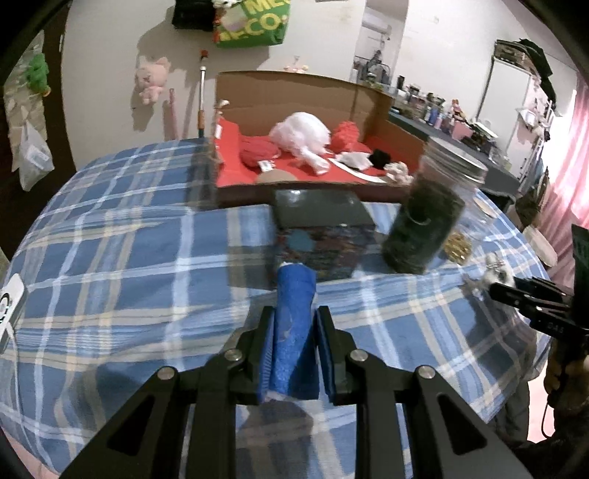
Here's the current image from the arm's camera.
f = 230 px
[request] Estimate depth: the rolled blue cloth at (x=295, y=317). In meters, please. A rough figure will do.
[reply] 0.11 m
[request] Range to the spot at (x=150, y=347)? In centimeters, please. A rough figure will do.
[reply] 12 cm
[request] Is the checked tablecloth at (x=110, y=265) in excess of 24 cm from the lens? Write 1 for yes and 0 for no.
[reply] 0
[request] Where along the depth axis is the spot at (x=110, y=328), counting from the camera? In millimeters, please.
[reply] 120 mm
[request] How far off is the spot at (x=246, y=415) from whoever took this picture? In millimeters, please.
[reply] 108 mm
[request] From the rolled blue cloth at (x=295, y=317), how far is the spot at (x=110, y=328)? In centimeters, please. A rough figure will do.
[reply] 14 cm
